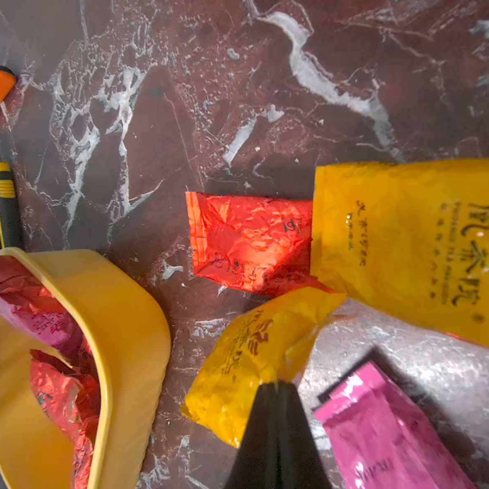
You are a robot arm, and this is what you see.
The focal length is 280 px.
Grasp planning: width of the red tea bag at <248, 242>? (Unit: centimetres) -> 5.3 centimetres
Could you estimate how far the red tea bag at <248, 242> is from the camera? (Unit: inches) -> 6.3 inches
